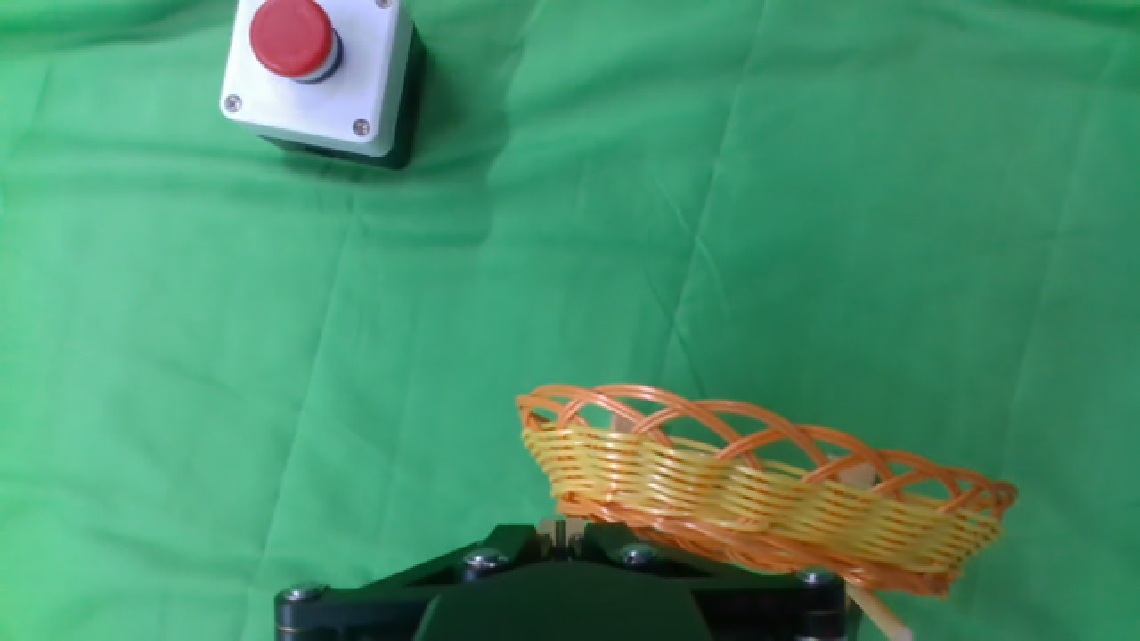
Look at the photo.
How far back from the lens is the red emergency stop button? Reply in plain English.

I'd estimate 0.336m.

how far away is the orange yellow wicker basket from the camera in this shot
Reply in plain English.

Maybe 0.285m.

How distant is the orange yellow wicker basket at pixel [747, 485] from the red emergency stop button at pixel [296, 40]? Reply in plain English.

Close to 0.253m.

